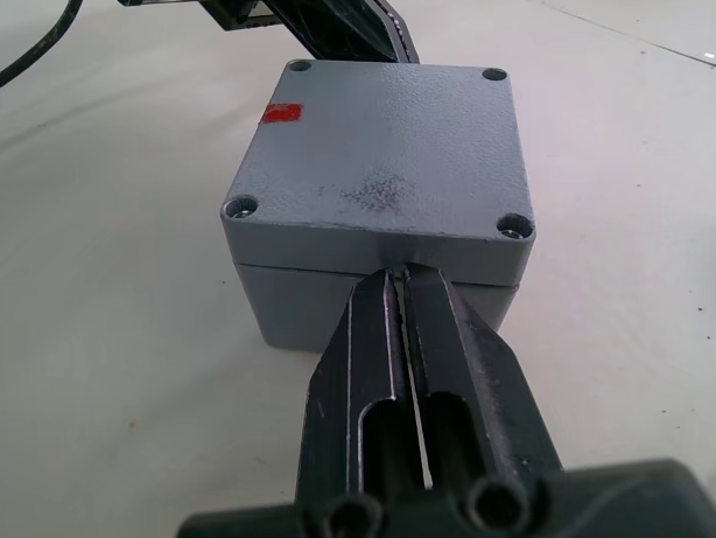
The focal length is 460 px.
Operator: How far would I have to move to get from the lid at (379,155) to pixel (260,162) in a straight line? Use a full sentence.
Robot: The segment joining the lid at (379,155) and pixel (260,162) has a length of 28mm.
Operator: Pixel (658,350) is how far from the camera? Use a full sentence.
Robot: In this image, the depth of pixel (658,350) is roughly 141mm.
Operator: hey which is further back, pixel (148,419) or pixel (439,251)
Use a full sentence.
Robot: As for pixel (148,419) and pixel (439,251), the farther away is pixel (148,419).
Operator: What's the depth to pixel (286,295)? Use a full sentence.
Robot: The camera's distance to pixel (286,295) comes out to 113mm.
